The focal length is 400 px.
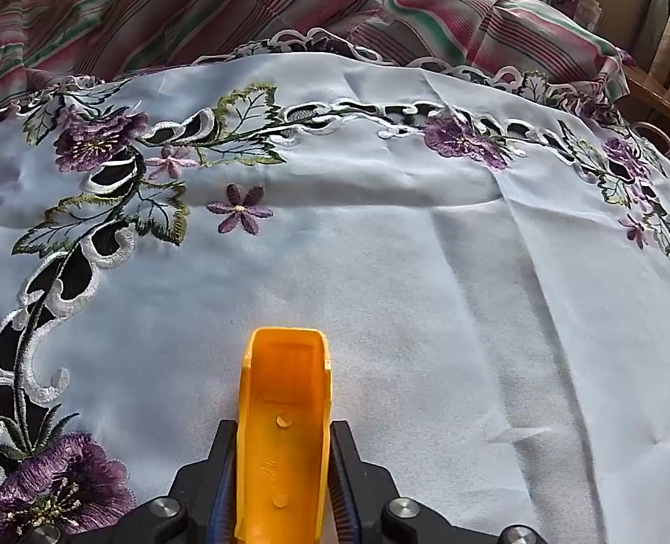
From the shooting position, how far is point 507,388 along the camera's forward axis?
138mm

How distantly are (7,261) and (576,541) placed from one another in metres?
0.272

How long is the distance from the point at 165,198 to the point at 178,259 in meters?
0.038

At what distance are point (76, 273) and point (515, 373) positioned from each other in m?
0.186

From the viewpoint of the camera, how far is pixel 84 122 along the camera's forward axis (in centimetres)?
21.3

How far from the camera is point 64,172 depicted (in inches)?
7.16

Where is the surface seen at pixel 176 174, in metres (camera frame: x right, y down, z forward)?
(-0.078, -0.052, 0.185)

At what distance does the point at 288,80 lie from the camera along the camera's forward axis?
253 millimetres

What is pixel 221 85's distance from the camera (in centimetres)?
24.5

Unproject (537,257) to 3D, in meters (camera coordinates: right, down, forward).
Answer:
(0.103, -0.010, 0.182)

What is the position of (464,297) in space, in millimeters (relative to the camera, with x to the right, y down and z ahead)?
(55, 9, 162)

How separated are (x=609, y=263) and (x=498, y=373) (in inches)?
4.84

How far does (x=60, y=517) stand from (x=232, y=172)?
0.538 ft

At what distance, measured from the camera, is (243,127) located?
21.7 cm

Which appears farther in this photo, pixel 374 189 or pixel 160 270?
pixel 374 189

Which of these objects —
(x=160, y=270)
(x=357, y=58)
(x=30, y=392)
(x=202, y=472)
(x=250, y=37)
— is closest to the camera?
(x=202, y=472)

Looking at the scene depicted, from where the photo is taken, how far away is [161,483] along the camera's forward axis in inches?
3.95

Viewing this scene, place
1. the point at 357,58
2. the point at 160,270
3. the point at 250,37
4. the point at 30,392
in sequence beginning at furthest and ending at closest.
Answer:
the point at 250,37, the point at 357,58, the point at 160,270, the point at 30,392

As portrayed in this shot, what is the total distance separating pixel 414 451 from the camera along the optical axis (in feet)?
0.392

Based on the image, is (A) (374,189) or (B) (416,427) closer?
(B) (416,427)

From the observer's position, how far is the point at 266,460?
0.346 feet

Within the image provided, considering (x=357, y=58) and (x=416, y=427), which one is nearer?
(x=416, y=427)

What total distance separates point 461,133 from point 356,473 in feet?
0.742
